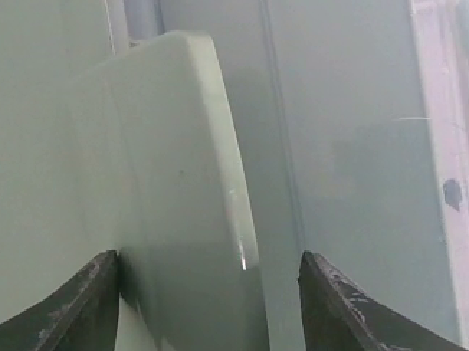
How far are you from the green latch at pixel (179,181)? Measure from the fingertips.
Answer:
0.025 m.
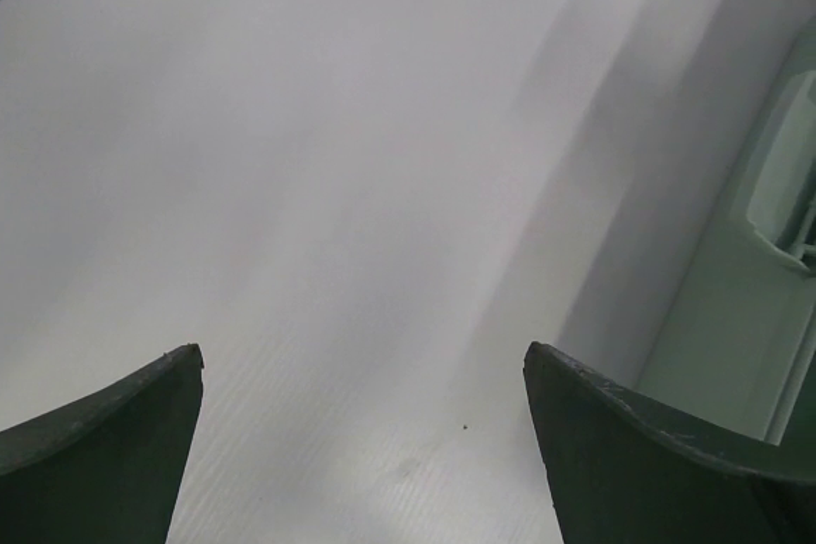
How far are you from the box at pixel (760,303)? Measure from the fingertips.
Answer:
0.243 m.
